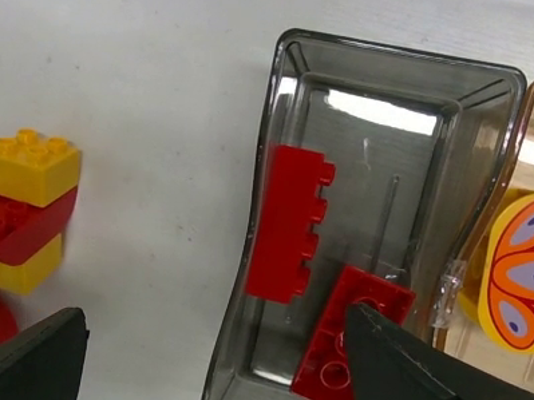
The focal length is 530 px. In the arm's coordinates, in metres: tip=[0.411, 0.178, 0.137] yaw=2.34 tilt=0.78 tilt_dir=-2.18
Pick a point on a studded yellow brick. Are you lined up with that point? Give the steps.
Studded yellow brick: pixel (20, 278)
Going straight down, the gripper lands at: (253, 276)
Offset right in the picture ≈ -0.106 m
Offset up in the picture ≈ -0.003 m
Picture right, in the arm's axes = (cos(yaw), sin(yaw)) = (cos(2.34), sin(2.34)) = (-0.696, 0.718)
Picture up, in the arm's axes = (-sin(yaw), cos(yaw)) = (-0.718, -0.696)
Move = offset right · picture right + offset up · picture up = -0.106 · (-0.696, 0.718) + (-0.003) · (-0.718, -0.696) = (0.076, -0.074) m
New position = tip + move = (0.411, 0.178) + (0.076, -0.074) = (0.487, 0.104) m
Distance to move = √(0.076² + (-0.074)²) = 0.106 m
Lined up (within 0.02 m)? 0.106 ≥ 0.02, so no
